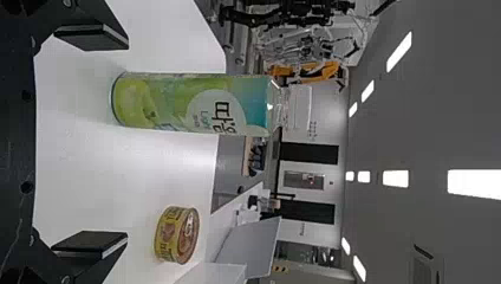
how long is the bottle at column 188, row 103 actually, not in the image
A rough figure will do.
=> Around 16 cm long.
